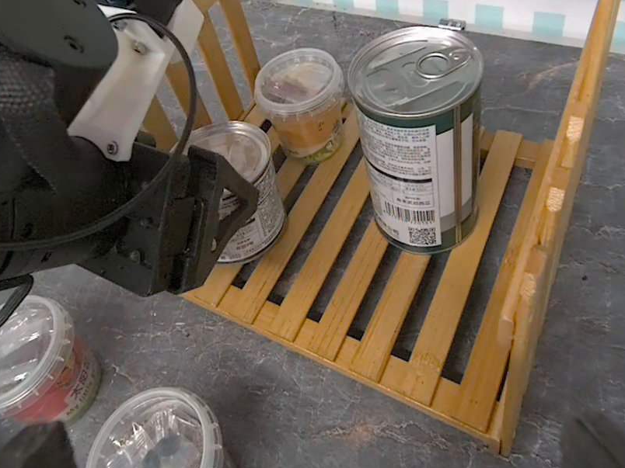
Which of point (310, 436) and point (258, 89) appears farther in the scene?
point (258, 89)

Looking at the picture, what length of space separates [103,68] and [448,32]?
0.216 metres

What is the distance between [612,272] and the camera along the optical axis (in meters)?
0.354

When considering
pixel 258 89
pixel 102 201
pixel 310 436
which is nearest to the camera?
pixel 102 201

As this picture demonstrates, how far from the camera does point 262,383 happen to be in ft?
1.191

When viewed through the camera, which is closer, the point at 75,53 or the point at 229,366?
the point at 75,53

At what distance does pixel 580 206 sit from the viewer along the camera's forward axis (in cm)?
38.6

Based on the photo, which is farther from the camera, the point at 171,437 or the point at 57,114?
the point at 171,437

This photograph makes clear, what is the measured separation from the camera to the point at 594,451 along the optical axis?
0.305 feet

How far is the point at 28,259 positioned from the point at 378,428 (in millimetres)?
218

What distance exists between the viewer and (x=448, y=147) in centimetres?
29.7

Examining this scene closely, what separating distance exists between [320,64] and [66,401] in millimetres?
285

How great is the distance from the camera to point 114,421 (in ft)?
0.976

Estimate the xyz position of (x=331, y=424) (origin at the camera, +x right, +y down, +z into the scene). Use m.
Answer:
(0.012, 0.107, 0.339)

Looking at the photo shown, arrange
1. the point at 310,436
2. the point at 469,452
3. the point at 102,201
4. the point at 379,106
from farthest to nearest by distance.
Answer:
the point at 310,436 > the point at 469,452 > the point at 379,106 > the point at 102,201

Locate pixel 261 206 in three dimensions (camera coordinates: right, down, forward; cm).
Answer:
(-3.5, -2.0, 35.8)

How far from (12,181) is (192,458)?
0.166 meters

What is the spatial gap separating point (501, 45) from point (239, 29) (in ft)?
0.849

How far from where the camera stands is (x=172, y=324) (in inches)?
15.83

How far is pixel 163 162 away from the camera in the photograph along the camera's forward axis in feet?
0.812

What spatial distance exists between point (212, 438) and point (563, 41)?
48.7 centimetres

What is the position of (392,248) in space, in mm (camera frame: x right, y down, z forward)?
(59, 8, 391)

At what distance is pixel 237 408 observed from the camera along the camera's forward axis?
14.03 inches
